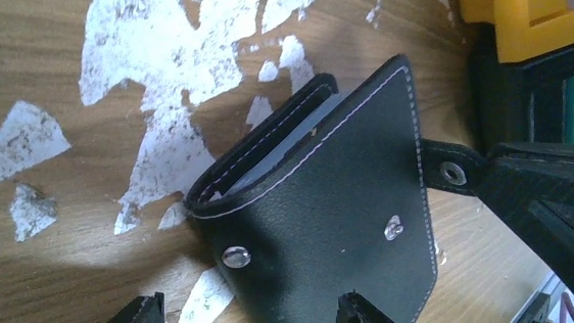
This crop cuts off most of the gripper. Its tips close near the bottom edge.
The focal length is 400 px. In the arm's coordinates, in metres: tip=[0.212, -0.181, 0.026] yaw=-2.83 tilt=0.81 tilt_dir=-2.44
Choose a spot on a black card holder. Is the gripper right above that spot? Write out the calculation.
Black card holder: pixel (309, 215)
Going straight down, the gripper lands at: (199, 293)
Error right in the picture ≈ 0.021 m
Error up in the picture ≈ 0.022 m
Picture right, in the arm's axes = (cos(yaw), sin(yaw)) = (cos(-2.83), sin(-2.83)) = (-0.952, -0.307)
Picture up, in the arm's axes = (-sin(yaw), cos(yaw)) = (0.307, -0.952)
Move = error right × picture right + error up × picture up = 0.021 × (-0.952, -0.307) + 0.022 × (0.307, -0.952) = (-0.013, -0.027) m
Goal = tip + move = (0.212, -0.181) + (-0.013, -0.027) = (0.199, -0.208) m
Distance to move = √((-0.013)² + (-0.027)²) = 0.030 m
Lined up (within 0.02 m)? 0.030 ≥ 0.02, so no
